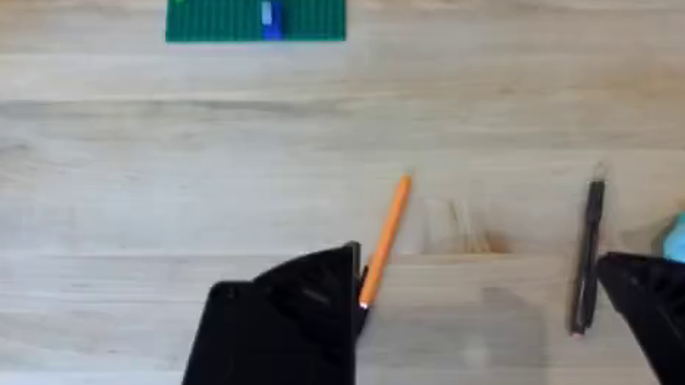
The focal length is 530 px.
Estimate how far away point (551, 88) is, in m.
0.480
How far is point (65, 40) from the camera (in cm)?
49.1
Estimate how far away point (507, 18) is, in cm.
49.9
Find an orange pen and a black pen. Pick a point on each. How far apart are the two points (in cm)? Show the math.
Orange pen: pixel (398, 205), depth ≈ 44.9 cm
Black pen: pixel (584, 312), depth ≈ 42.4 cm
Gap in the image plane ≈ 17.0 cm
Depth gap = 44.9 − 42.4 = 2.5 cm
Total distance = √(gap in the image plane² + depth gap²) = √(17.0² + 2.5²) = 17.2 cm
